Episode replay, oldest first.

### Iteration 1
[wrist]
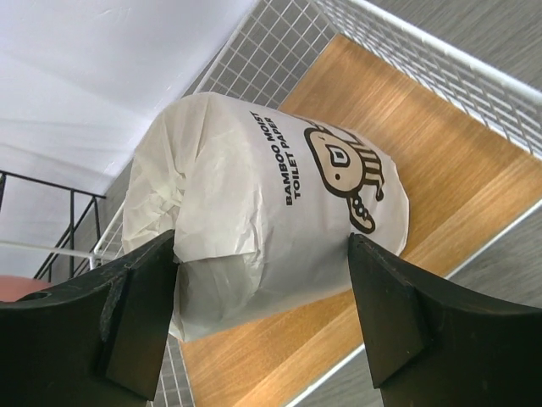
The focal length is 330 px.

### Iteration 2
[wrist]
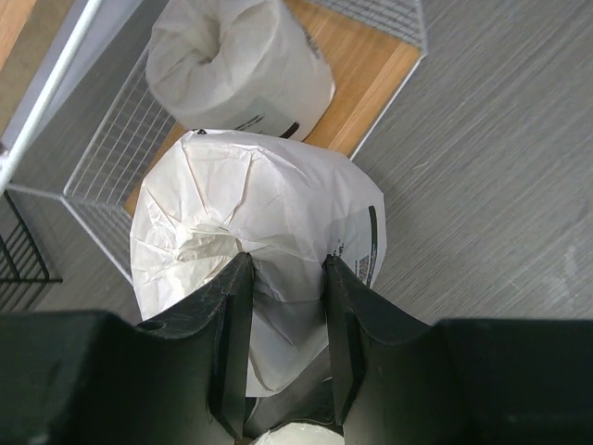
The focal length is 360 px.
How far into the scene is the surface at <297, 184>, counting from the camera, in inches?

5

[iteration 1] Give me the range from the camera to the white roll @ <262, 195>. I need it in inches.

5

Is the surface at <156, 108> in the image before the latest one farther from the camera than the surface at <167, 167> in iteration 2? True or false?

True

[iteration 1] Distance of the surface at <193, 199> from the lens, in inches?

5

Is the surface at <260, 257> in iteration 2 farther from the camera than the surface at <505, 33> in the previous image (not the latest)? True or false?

False

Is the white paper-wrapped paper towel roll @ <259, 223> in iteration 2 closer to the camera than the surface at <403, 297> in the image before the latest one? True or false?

False

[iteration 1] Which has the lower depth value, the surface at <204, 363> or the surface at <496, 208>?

surface at <496, 208>

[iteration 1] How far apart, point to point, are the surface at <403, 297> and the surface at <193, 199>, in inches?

3

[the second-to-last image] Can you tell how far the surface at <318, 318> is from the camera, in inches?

9

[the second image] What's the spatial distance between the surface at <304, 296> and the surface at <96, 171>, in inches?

14

